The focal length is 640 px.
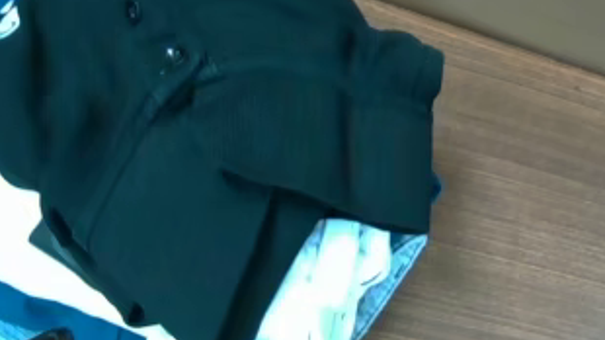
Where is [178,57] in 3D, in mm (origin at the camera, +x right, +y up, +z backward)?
(-53, 49, -284)

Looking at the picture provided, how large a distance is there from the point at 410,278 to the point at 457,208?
0.202ft

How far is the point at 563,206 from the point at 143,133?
31.4cm

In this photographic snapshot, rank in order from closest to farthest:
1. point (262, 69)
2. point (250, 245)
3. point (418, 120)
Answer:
1. point (250, 245)
2. point (262, 69)
3. point (418, 120)

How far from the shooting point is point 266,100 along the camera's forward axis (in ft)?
0.90

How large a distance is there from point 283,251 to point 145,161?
0.07 meters

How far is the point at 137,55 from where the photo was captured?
0.29 metres

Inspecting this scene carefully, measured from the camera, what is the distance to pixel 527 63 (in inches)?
19.21

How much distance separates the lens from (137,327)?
272 millimetres

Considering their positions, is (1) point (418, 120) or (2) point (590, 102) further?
(2) point (590, 102)

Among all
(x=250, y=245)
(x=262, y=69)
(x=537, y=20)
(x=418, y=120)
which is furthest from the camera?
(x=537, y=20)

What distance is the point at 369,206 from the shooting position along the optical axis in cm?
28.8

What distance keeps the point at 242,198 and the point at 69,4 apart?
133mm

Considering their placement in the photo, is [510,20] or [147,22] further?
[510,20]

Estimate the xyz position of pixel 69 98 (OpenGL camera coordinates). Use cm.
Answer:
(-9.9, 3.1, -28.7)

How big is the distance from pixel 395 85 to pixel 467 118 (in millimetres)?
181

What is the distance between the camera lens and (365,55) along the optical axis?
1.007 ft

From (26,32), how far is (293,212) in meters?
0.15

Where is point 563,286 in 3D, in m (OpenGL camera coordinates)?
(0.182, -0.082, -0.427)

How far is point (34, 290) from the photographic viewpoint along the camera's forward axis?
31.5cm

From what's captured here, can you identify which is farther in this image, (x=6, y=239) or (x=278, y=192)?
(x=6, y=239)

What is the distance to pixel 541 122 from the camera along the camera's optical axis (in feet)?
1.54

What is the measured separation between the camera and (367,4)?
1.634 feet
